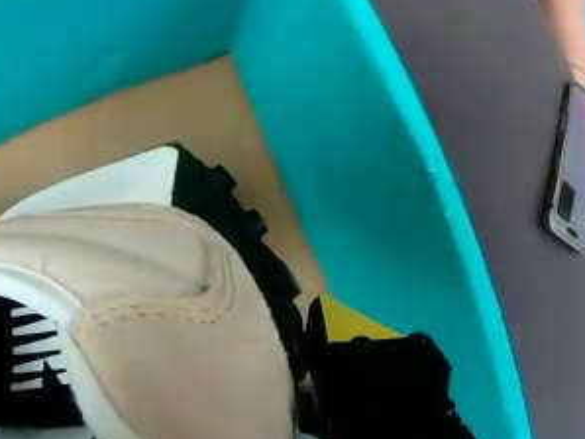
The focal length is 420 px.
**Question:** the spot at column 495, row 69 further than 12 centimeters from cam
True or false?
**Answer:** True.

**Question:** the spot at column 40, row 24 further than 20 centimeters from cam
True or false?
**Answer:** False.

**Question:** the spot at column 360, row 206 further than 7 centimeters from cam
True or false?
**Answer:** True.

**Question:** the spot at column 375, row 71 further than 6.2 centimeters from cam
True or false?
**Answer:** True.

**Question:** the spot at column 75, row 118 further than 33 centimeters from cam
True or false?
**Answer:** False.

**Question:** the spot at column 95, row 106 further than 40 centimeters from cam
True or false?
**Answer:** False.

